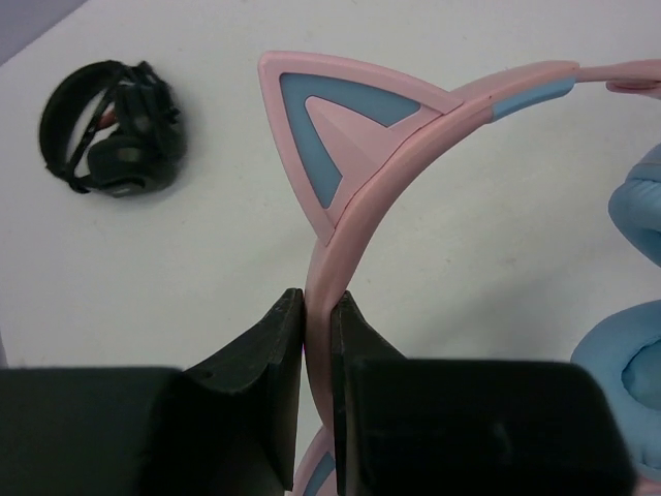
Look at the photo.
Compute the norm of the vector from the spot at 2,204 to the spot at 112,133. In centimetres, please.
23.6 cm
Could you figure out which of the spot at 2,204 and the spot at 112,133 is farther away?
the spot at 2,204
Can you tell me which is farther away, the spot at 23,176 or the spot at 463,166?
the spot at 23,176
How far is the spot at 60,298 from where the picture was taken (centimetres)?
47.9 cm
